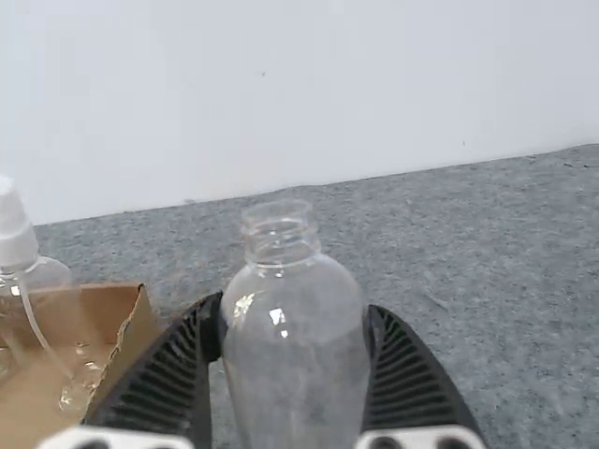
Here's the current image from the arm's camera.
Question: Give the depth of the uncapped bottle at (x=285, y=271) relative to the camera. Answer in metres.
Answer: 0.121

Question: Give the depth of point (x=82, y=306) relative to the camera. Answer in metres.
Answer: 0.272

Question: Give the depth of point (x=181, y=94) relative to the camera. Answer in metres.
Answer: 0.427

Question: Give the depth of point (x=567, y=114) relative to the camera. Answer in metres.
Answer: 0.518

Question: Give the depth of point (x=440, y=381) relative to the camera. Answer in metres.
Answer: 0.089

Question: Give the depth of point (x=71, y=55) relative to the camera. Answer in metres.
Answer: 0.393

